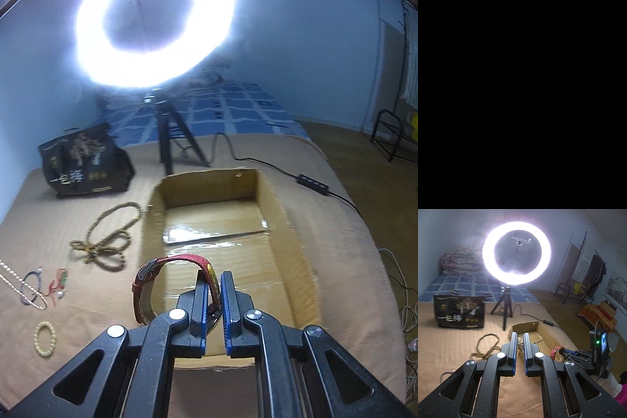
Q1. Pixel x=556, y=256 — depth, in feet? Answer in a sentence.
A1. The camera is separated from pixel x=556, y=256 by 5.8 ft.

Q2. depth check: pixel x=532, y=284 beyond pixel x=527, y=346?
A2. Yes

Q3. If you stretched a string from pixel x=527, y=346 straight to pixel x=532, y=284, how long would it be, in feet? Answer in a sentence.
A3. The Euclidean distance from pixel x=527, y=346 to pixel x=532, y=284 measures 6.7 ft.

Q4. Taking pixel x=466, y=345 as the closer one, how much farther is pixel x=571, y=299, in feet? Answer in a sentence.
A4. Subtracting the depth of pixel x=466, y=345 from that of pixel x=571, y=299 gives 6.7 ft.

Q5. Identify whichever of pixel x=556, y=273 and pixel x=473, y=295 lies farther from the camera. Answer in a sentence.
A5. As for pixel x=556, y=273 and pixel x=473, y=295, the farther away is pixel x=556, y=273.

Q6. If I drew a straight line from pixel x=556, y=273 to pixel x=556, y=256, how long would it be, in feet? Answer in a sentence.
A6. Measured point to point, pixel x=556, y=273 and pixel x=556, y=256 are 1.4 ft apart.

